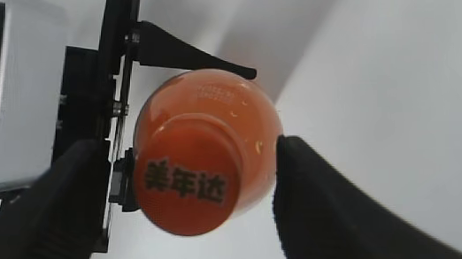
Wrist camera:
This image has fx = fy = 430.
- estimated depth of the cap at (188,185) (mm): 118
